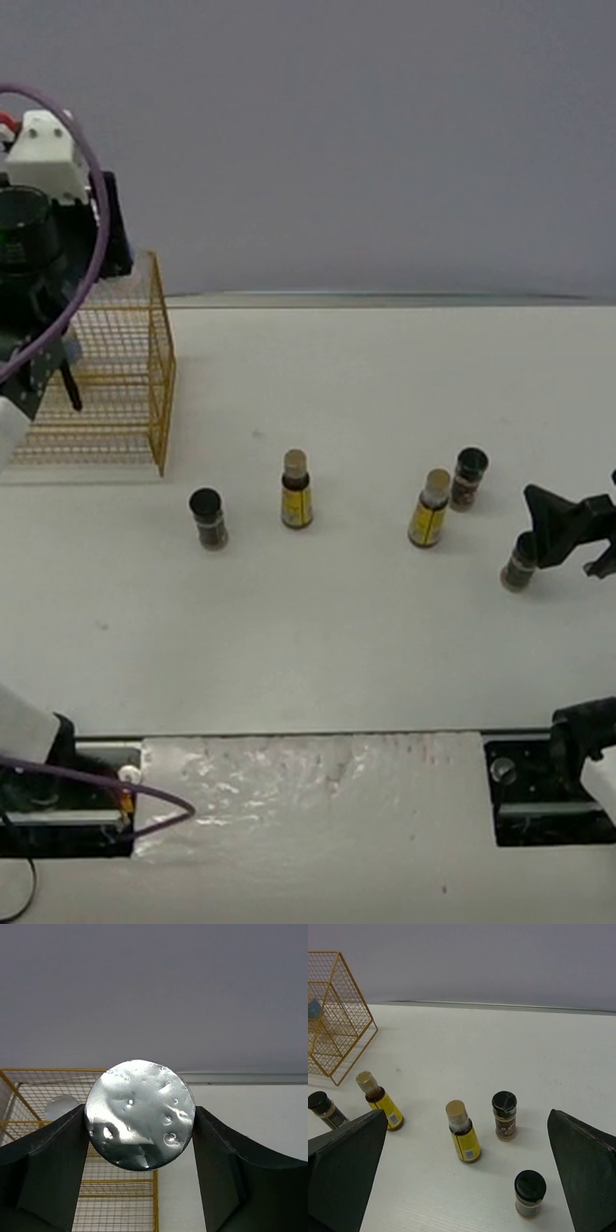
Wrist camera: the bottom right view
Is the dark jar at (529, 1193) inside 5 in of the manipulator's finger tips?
No.
